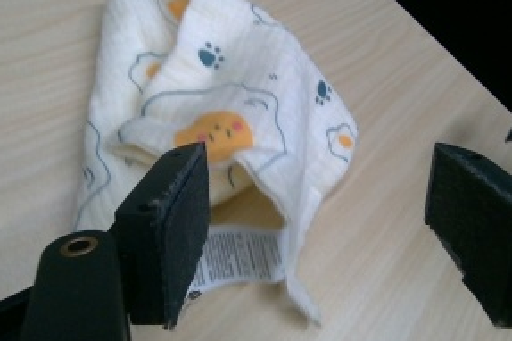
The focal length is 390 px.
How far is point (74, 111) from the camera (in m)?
0.200
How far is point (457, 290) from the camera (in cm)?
24.2
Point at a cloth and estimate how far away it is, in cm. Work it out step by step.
Pixel: (213, 81)
Endpoints: (89, 114), (347, 169)
Apparent size = √((347 − 89)² + (169 − 114)²) = 264 px
Physical size ≈ 14.3 cm
Distance from the camera = focal length × physical size ÷ apparent size = 390 × 14.3 ÷ 264 = 21.1 cm
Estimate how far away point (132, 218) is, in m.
0.068
